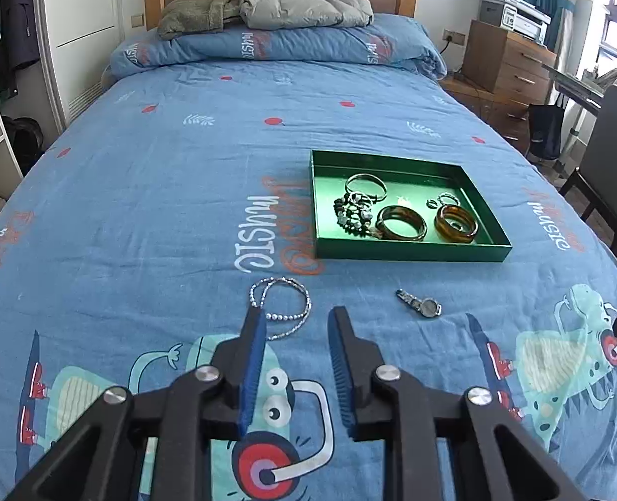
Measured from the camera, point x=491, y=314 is 34 cm away.
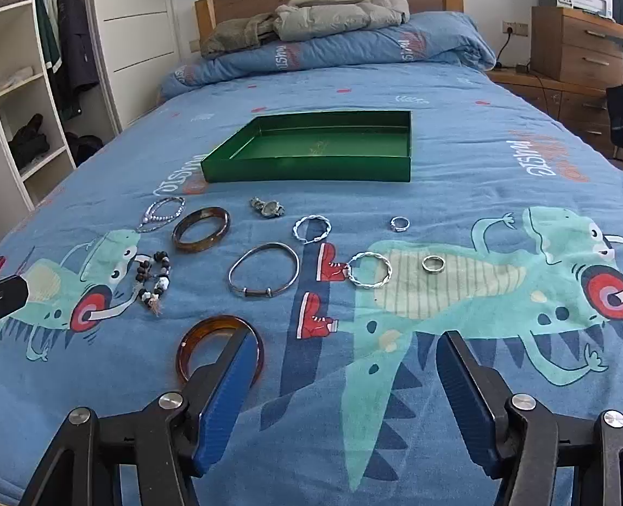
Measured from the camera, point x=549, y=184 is 35 cm away.
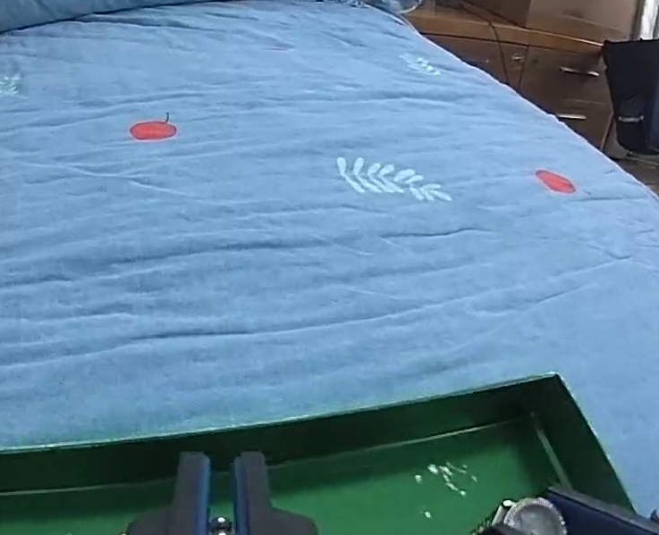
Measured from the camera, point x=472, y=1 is 156 cm away.
